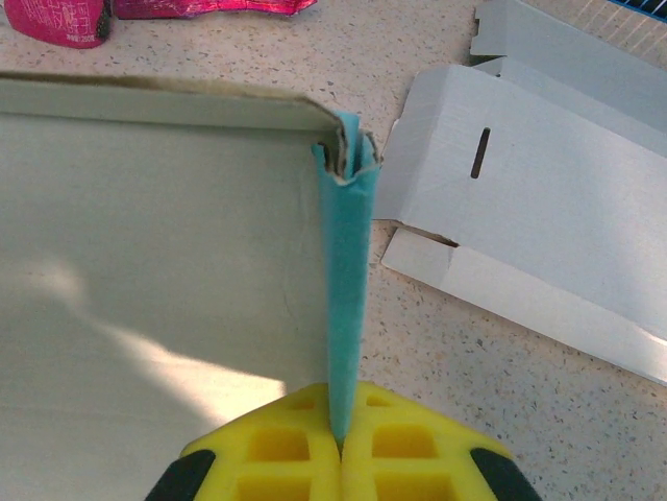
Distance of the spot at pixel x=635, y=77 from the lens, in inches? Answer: 14.2
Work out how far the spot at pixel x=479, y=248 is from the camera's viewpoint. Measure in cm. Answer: 22.1
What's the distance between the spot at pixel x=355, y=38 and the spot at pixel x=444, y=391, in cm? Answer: 25.6
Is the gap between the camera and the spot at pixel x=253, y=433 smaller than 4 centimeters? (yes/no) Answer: No
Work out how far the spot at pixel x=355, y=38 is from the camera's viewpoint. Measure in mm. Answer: 305
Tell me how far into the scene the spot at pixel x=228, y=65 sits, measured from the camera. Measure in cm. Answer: 26.2
